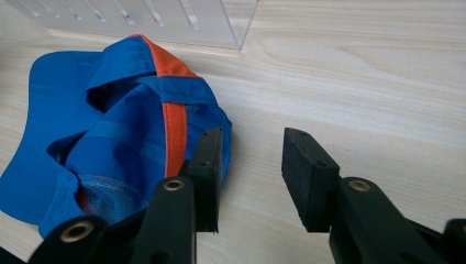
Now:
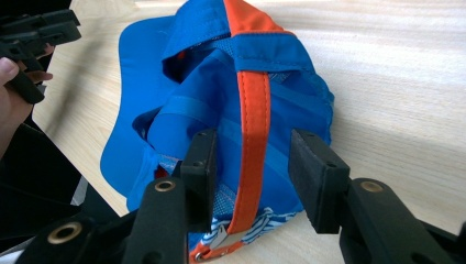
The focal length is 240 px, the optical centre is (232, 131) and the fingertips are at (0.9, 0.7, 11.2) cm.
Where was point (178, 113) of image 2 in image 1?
[105, 136]
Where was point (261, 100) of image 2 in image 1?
[180, 124]
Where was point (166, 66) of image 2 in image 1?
[90, 95]
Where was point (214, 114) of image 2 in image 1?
[138, 138]
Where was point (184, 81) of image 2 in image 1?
[110, 109]
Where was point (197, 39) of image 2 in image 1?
[124, 74]
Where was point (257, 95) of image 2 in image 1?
[177, 120]
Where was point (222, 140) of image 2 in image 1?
[145, 161]
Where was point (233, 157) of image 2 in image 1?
[155, 175]
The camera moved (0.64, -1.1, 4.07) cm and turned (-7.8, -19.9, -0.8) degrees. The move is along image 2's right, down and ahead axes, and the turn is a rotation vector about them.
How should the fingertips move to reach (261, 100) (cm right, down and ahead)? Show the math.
Match in image 1: (180, 124)
Lens distortion: small, but the point shifts too little to triangulate reliably
Estimated depth ~ 9.0 cm
Right of the camera = (x - centre x) * depth / focal length = (261 - 232) * 9.0 / 240 = 1.1 cm
Down from the camera = (y - centre y) * depth / focal length = (100 - 131) * 9.0 / 240 = -1.2 cm
Offset = (right, down, depth) - fingertips = (1.1, -1.2, 9.0) - (0.9, 0.7, 11.2) = (0.2, -1.9, -2.2) cm
If I closed now, would that point be between the fingertips? no
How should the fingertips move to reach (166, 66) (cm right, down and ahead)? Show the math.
Match in image 1: (90, 95)
Lens distortion: small, but the point shifts too little to triangulate reliably
Estimated depth ~ 19.9 cm
Right of the camera = (x - centre x) * depth / focal length = (166 - 232) * 19.9 / 240 = -5.5 cm
Down from the camera = (y - centre y) * depth / focal length = (66 - 131) * 19.9 / 240 = -5.4 cm
Offset = (right, down, depth) - fingertips = (-5.5, -5.4, 19.9) - (0.9, 0.7, 11.2) = (-6.4, -6.1, 8.7) cm
If I closed now, would that point be between the fingertips? no
